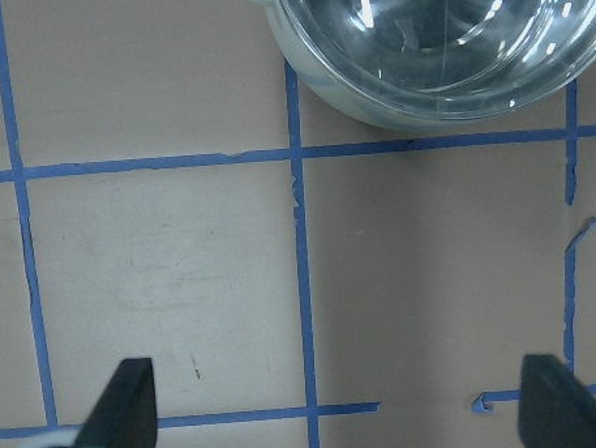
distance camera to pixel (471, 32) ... 46.4 centimetres.
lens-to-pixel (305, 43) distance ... 38.7 centimetres.
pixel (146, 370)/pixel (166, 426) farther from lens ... Pixel (166, 426).
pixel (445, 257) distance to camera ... 54.5 centimetres.
